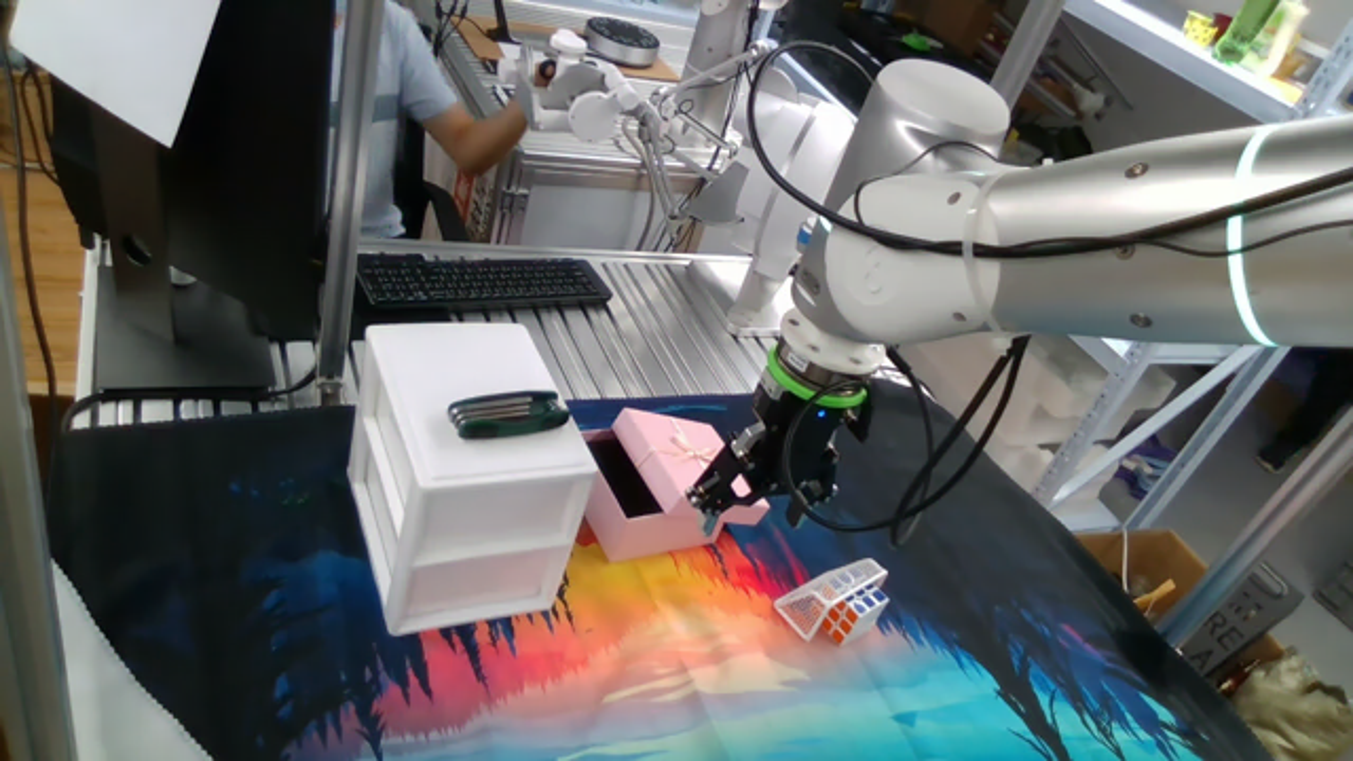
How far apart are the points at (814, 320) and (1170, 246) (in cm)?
34.0
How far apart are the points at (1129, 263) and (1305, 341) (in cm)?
7.8
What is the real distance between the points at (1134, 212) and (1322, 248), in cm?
7.8
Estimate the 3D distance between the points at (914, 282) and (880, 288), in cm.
2.3
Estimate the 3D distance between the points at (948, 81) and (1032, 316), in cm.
20.9
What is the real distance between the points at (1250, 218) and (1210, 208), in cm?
1.7
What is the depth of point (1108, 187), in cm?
45.0
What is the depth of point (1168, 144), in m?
0.447
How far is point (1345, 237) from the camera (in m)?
0.372
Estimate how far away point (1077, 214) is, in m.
0.458
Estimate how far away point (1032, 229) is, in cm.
47.6
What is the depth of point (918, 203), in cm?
52.7
